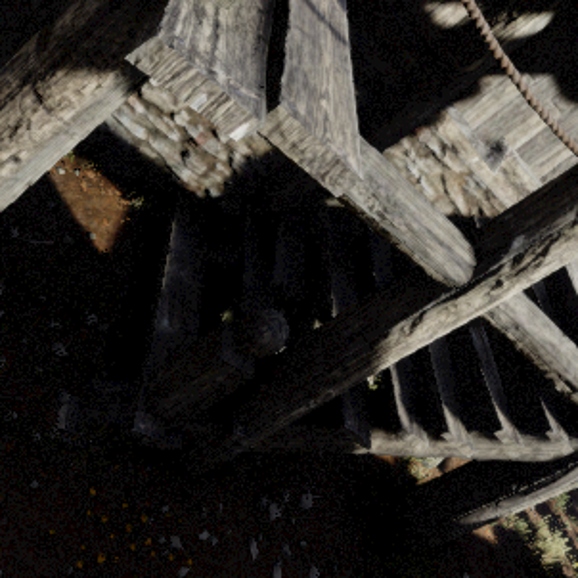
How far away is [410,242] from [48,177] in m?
3.14

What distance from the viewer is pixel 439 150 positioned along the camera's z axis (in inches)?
213

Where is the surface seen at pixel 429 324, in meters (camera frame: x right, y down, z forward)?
(0.83, 0.18, 3.59)

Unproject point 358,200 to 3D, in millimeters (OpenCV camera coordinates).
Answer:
(345, -446, 2935)

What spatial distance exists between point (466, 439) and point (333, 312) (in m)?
1.31

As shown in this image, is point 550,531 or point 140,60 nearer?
point 140,60

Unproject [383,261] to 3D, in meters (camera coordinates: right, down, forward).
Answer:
(0.88, -0.28, 5.58)

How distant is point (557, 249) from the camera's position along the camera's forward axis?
321cm

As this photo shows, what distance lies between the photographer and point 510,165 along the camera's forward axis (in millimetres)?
5517

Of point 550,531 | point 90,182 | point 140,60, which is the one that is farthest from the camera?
point 550,531

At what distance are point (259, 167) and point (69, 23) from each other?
10.6 ft

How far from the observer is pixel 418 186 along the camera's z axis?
18.6 ft

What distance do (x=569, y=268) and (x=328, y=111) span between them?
4.20m

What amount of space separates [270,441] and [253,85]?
292 centimetres

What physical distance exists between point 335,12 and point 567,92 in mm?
2915

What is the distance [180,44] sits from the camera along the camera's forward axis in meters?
1.93

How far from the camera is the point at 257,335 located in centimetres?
374

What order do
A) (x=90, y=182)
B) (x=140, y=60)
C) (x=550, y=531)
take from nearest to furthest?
(x=140, y=60) < (x=90, y=182) < (x=550, y=531)

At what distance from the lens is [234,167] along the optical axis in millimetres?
5435

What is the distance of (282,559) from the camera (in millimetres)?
4955

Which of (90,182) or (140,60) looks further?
(90,182)

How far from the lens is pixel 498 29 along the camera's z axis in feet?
14.5
